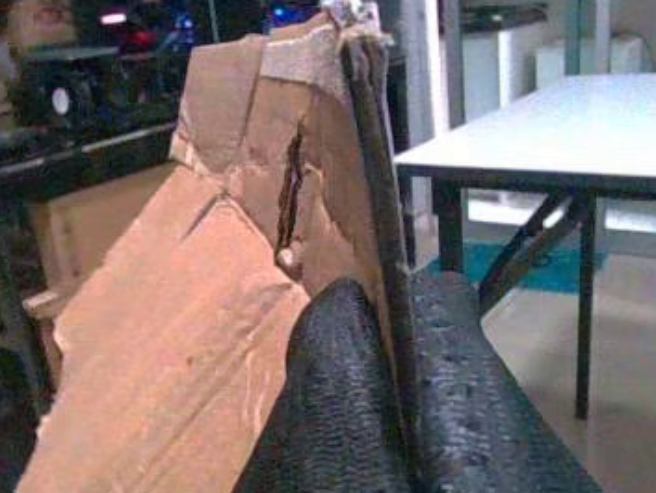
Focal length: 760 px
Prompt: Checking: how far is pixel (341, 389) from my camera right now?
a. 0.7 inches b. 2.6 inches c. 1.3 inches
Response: b

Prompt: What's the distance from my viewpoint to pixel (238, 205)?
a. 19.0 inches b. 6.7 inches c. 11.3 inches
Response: b

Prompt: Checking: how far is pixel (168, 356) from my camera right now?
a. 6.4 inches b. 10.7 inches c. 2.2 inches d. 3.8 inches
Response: a

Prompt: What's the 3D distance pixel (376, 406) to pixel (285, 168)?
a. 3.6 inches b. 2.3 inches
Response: a

